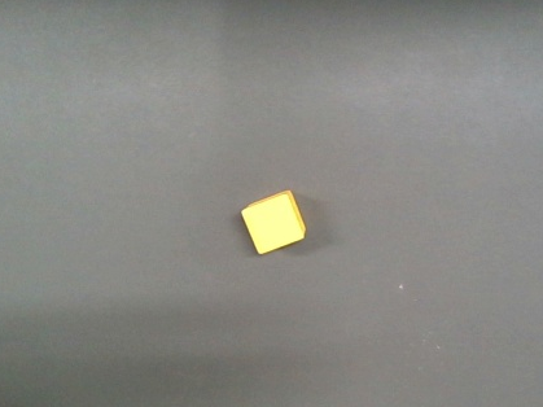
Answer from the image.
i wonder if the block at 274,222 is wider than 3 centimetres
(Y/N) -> Y
